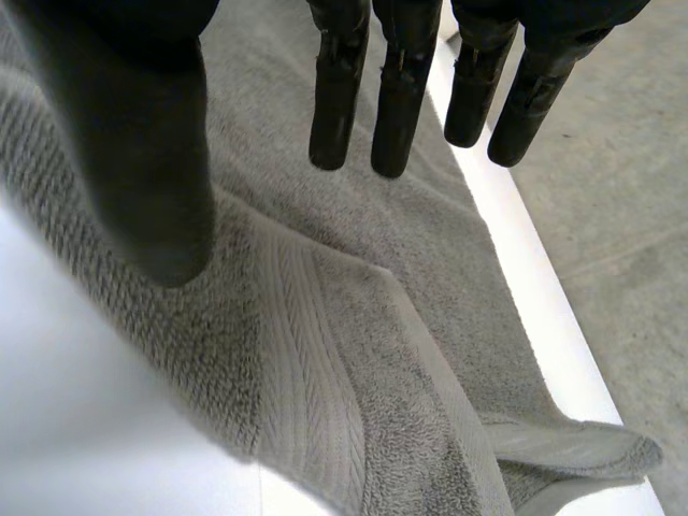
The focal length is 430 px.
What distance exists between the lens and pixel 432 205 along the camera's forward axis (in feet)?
1.140

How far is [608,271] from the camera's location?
22.71 inches

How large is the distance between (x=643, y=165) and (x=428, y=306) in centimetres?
49.9

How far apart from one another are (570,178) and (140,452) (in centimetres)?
69.1

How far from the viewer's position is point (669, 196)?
1.802 ft

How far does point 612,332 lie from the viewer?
556mm

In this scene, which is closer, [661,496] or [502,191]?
[661,496]

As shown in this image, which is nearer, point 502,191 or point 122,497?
point 122,497

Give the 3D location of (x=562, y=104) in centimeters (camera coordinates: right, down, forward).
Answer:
(36.4, -24.5, 68.8)

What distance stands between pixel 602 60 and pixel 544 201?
238mm

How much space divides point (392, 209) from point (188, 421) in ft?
0.670

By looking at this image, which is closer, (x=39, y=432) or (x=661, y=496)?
(x=39, y=432)

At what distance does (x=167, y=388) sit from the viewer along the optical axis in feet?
0.426

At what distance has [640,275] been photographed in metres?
0.550

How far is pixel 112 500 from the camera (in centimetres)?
11.1

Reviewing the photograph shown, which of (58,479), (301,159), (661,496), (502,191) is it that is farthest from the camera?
(502,191)

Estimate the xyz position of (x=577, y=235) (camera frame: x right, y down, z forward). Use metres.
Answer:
(0.349, -0.027, 0.618)

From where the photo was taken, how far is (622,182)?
59.3 cm

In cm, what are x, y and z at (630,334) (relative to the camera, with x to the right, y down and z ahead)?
(37.4, 10.4, 54.1)

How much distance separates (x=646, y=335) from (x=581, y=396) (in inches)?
5.75

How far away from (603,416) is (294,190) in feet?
1.559

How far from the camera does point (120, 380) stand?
0.124m

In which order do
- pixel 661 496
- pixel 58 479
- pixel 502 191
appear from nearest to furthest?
pixel 58 479 → pixel 661 496 → pixel 502 191
